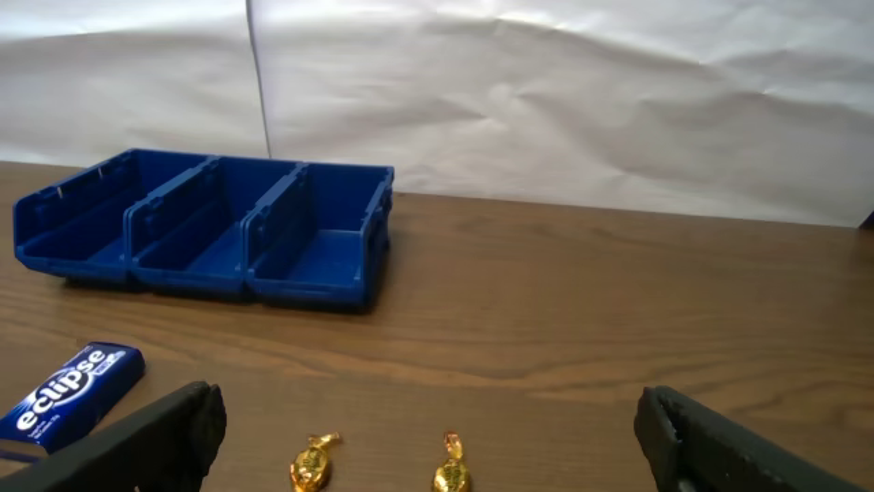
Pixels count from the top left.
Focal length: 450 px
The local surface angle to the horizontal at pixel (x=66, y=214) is 86°.
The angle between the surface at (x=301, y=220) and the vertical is 2°.
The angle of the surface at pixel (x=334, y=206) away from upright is 7°.
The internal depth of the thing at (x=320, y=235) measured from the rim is 0.078 m.
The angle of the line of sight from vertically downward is 60°.
